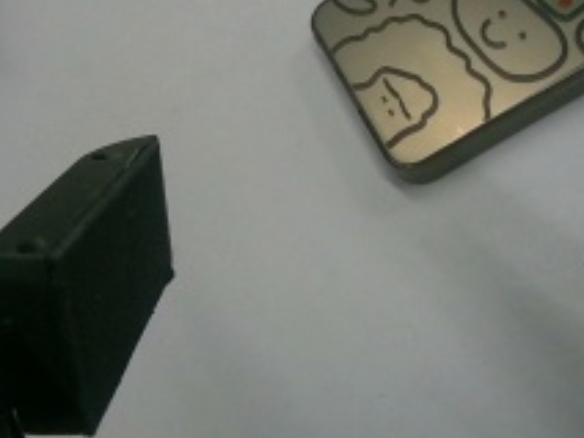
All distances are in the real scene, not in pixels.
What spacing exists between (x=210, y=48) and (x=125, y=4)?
0.217 ft

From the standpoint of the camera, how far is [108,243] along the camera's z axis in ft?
0.274

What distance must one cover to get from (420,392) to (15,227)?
104 mm

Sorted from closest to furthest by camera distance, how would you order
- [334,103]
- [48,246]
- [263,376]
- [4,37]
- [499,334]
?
[48,246], [499,334], [263,376], [334,103], [4,37]

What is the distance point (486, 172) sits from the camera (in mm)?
162

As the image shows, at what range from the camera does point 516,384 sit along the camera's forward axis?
5.41 inches

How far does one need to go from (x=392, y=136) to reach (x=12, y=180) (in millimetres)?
167

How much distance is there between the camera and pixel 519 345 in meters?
0.140

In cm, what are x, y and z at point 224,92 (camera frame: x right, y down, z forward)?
(-2.4, -4.7, 22.0)

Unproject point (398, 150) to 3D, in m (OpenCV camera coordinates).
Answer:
(0.030, -0.019, 0.165)

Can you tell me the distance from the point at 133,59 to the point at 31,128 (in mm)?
54

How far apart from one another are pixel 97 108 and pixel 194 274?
0.317ft

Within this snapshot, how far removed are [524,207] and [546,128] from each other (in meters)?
0.025

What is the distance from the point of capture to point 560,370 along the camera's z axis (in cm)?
13.4

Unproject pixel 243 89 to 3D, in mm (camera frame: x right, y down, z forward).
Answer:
(-17, -47, 217)

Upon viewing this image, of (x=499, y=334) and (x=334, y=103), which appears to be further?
(x=334, y=103)

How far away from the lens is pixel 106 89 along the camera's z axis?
0.252m

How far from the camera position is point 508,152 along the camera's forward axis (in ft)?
0.530

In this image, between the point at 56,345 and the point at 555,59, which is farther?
the point at 555,59

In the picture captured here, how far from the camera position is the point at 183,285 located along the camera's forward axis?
0.631 ft

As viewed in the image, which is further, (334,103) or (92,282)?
(334,103)

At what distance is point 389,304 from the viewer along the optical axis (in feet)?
0.523

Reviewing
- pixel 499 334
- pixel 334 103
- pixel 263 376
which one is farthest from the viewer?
pixel 334 103
